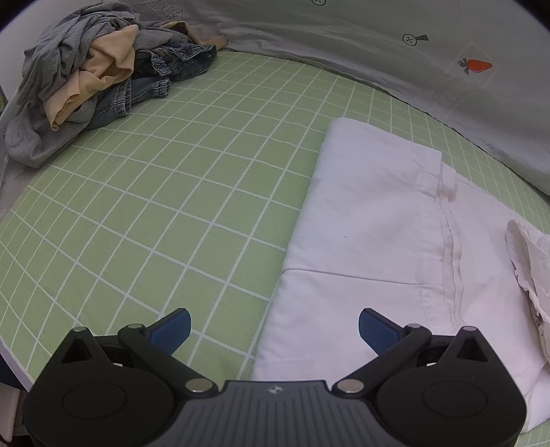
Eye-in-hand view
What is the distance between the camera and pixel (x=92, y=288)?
About 7.4 in.

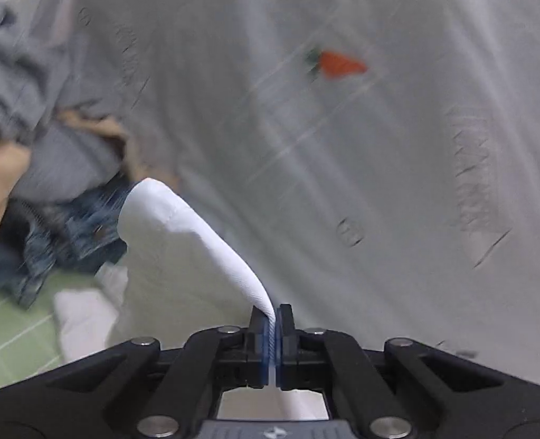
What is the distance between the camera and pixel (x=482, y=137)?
About 12.5 in.

